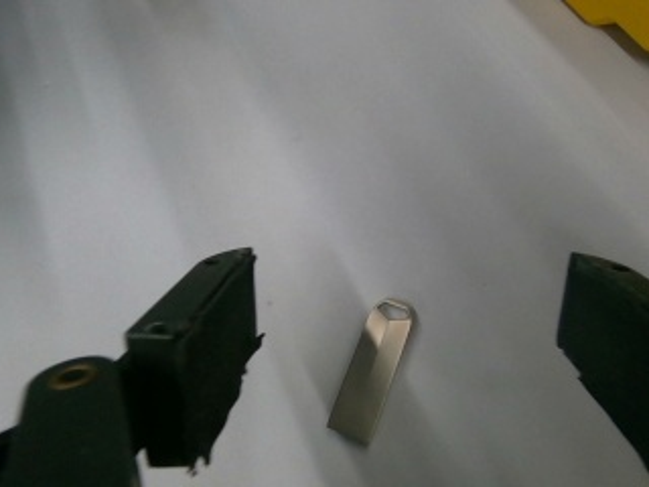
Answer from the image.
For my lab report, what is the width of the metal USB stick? 1.3cm
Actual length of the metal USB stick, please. 3.9cm
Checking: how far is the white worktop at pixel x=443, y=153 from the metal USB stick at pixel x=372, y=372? 7.5cm
